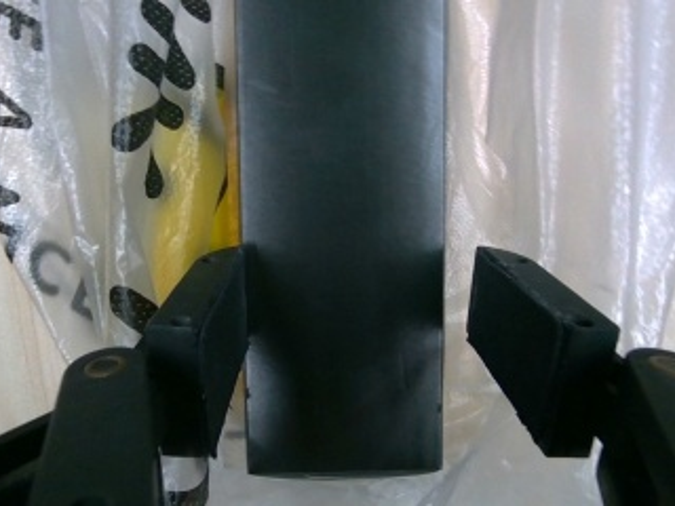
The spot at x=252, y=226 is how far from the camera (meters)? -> 0.106
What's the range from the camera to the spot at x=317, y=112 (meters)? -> 0.104
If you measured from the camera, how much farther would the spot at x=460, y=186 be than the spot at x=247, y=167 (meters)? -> 0.059
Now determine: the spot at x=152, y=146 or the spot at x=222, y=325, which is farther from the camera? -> spot at x=152, y=146
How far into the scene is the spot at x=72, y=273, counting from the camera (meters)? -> 0.135
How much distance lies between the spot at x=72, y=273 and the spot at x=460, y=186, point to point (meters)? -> 0.130
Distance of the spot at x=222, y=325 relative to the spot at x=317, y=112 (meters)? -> 0.053
